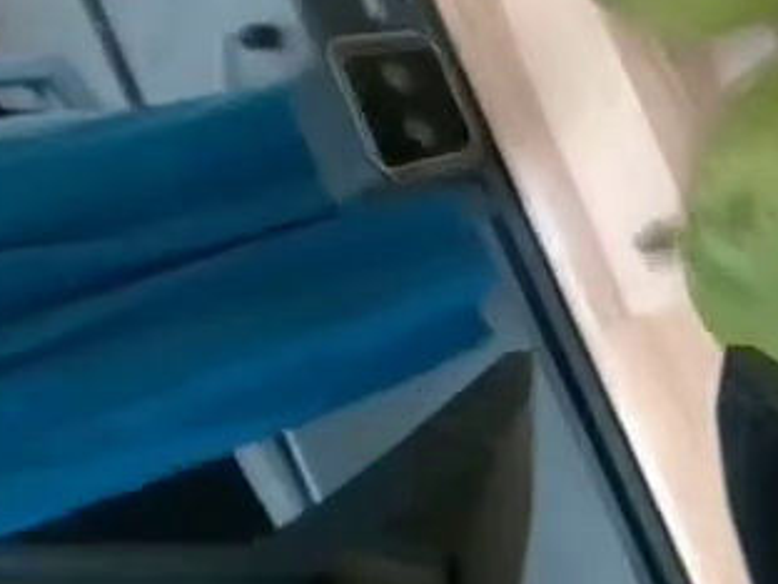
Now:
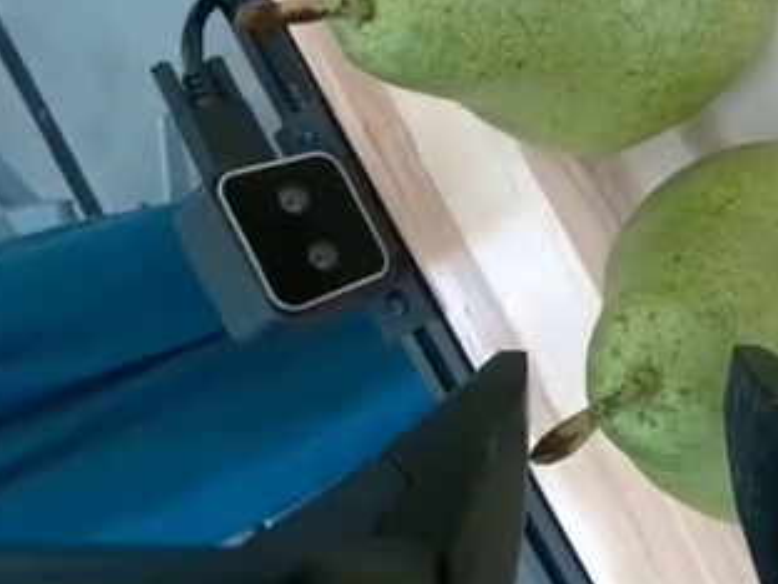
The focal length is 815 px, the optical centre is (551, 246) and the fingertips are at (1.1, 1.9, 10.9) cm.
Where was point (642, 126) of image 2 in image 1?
[740, 8]
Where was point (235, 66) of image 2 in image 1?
out of view
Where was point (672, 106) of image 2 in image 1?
out of view
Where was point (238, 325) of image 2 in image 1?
[337, 188]
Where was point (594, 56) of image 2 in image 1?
out of view
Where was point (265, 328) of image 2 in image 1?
[364, 190]
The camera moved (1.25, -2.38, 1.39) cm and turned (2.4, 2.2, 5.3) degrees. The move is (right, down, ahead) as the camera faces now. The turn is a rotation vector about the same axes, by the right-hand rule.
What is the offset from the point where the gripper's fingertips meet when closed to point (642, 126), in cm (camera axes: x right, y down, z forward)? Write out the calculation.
Same point in image 1: (740, 8)
Lens distortion: small
Corrected for the turn = (740, 8) rotated by (-2.4, -2.2, -5.3) degrees = (685, 32)
Shift in y = 32 - 126 = -94 px
Pixels from centre = 32 - 246 = -214 px
Depth = (focal length * move down - pixels from centre * move ahead) / shift = (815 * (-2.38) - (-214) * 1.39) / (-94) = (-1939.7 - (-297.46)) / (-94) = -1642.24 / (-94) = 17.5 cm
Right of the camera = (x - centre x) * depth / focal length = (642 - 551) * 17.5 / 815 = 2.0 cm
Down from the camera = (y - centre y) * depth / focal length = (126 - 246) * 17.5 / 815 = -2.6 cm
From the fingertips = (right, down, depth) - fingertips = (2.0, -2.6, 17.5) - (1.1, 1.9, 10.9) = (0.9, -4.5, 6.6) cm
Between the fingers? no
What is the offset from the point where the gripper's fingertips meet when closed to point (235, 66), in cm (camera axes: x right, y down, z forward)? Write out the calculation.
Same point in image 1: out of view, so can't triangulate
Estimated depth: about 26.6 cm
Right of the camera = (x - centre x) * depth / focal length = (235 - 551) * 26.6 / 815 = -10.3 cm
Down from the camera = (y - centre y) * depth / focal length = (66 - 246) * 26.6 / 815 = -5.9 cm
From the fingertips = (right, down, depth) - fingertips = (-10.3, -5.9, 26.6) - (1.1, 1.9, 10.9) = (-11.4, -7.8, 15.7) cm
Between the fingers? no
